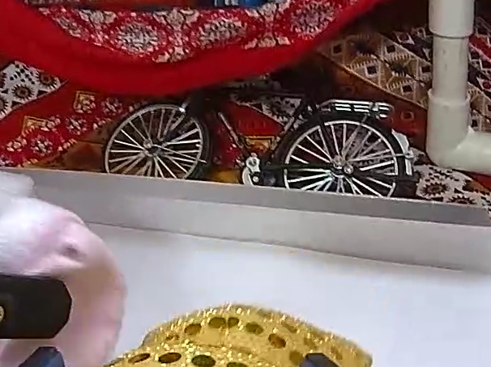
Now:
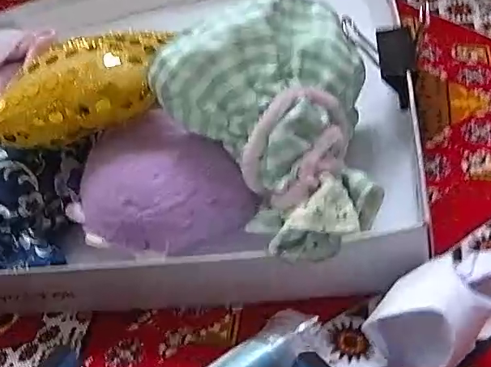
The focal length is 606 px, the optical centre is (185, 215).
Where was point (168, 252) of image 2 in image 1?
out of view
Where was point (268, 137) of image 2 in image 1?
out of view
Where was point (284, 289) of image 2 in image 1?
out of view
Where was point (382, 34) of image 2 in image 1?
out of view
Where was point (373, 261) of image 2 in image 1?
out of view
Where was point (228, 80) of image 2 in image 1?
out of view
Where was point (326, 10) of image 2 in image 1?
out of view
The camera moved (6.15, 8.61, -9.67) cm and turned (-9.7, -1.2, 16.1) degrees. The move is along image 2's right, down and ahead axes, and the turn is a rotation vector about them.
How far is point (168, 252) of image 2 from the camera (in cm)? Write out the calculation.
Same point in image 1: out of view, so can't triangulate
Estimated depth ≈ 21.6 cm
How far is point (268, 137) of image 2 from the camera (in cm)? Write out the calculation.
Same point in image 1: out of view, so can't triangulate
Estimated depth ≈ 19.7 cm
